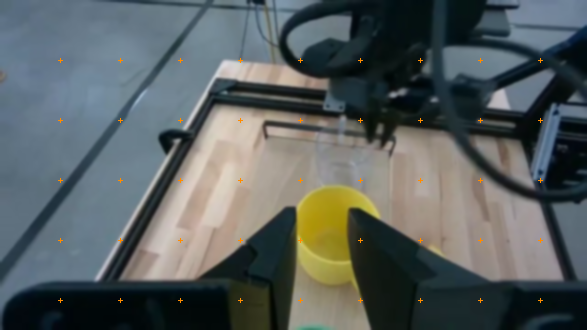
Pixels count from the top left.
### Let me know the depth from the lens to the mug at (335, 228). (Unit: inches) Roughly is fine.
15

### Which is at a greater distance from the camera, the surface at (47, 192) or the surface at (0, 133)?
surface at (0, 133)

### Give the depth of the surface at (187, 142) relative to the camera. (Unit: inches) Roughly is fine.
26

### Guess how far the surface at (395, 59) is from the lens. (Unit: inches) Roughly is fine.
10

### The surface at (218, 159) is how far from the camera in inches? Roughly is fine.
26

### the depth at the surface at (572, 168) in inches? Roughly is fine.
26

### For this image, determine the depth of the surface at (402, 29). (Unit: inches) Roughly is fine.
10

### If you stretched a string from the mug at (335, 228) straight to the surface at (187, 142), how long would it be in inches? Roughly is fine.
17

